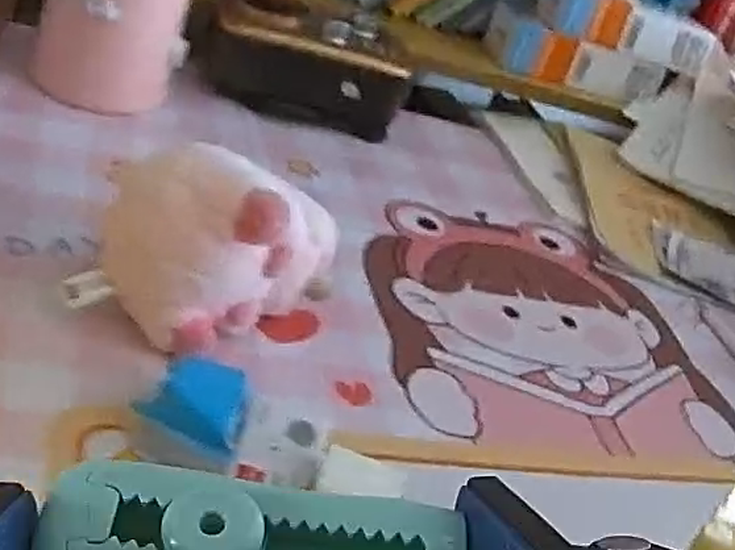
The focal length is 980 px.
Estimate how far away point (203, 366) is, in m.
0.361
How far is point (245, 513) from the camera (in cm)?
12.3
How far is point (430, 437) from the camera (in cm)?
40.1
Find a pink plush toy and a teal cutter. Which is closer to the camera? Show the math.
Pink plush toy: pixel (207, 241), depth: about 37.4 cm
Teal cutter: pixel (149, 545), depth: about 12.5 cm
Depths: 12.5 < 37.4
Answer: teal cutter
